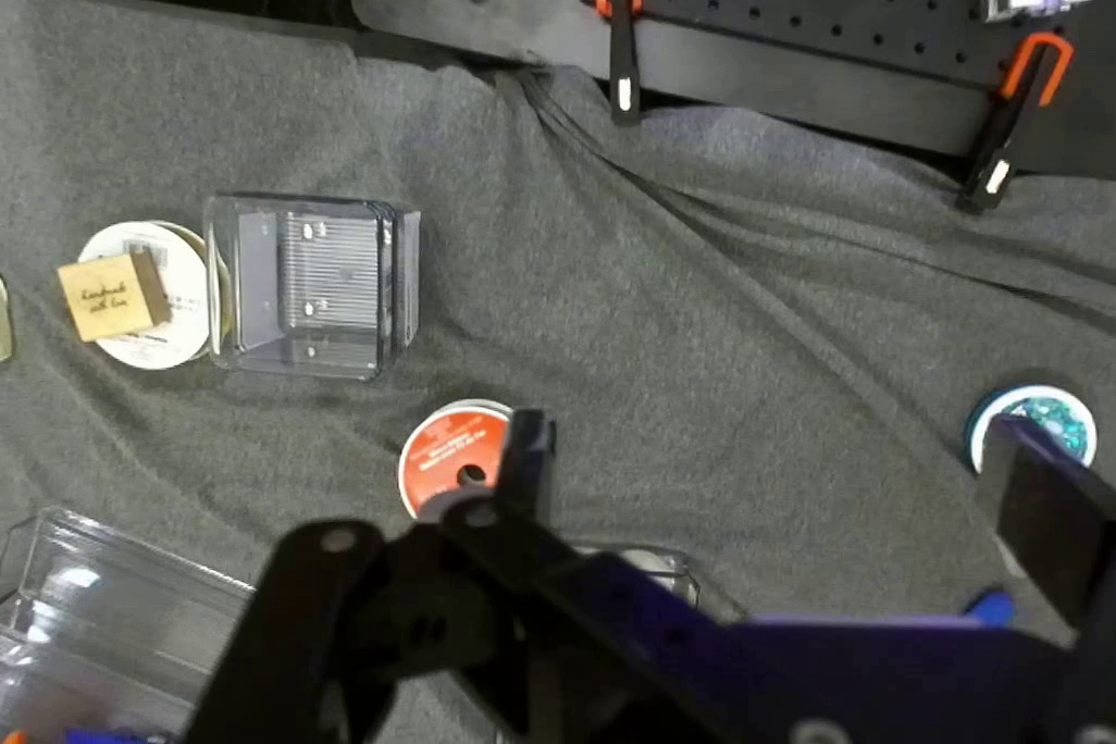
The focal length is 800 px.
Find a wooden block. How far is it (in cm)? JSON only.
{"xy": [111, 285], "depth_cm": 51.4}
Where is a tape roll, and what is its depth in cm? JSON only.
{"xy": [449, 457], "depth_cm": 54.7}
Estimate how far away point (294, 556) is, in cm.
10.3
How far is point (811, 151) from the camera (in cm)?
48.5
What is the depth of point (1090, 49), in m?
0.482
